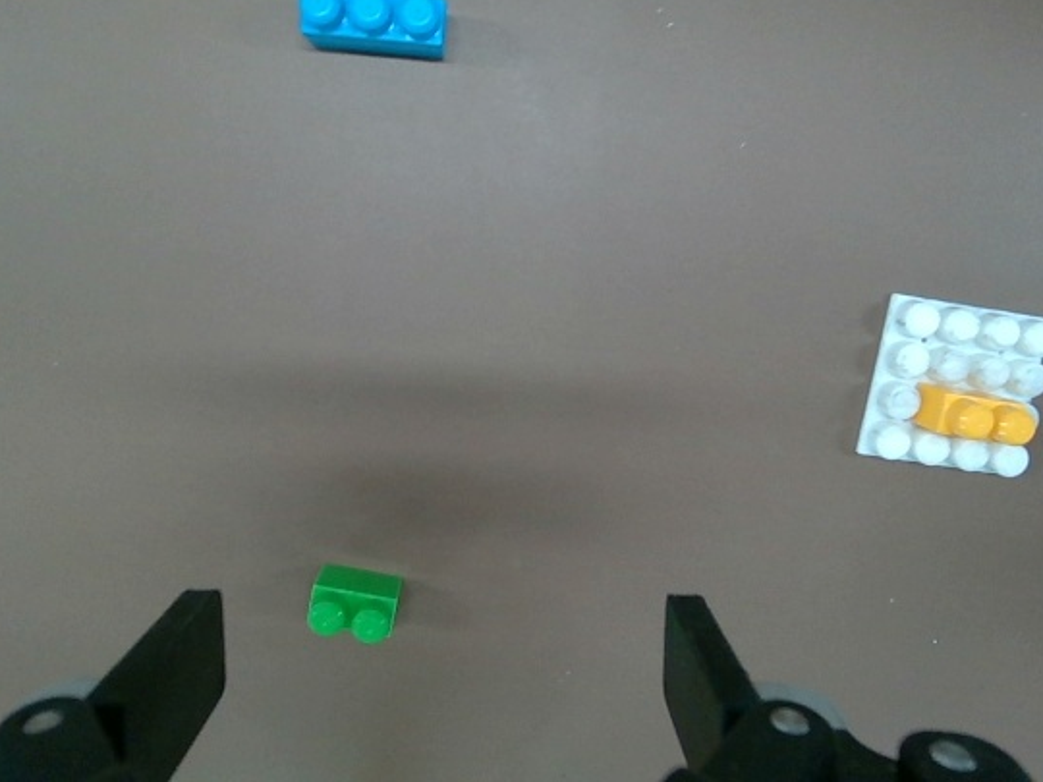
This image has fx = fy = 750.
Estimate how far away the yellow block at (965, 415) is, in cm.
53.8
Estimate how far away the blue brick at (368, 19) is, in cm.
47.6
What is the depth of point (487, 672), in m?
0.597
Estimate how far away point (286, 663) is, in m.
0.591
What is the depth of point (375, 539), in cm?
57.9
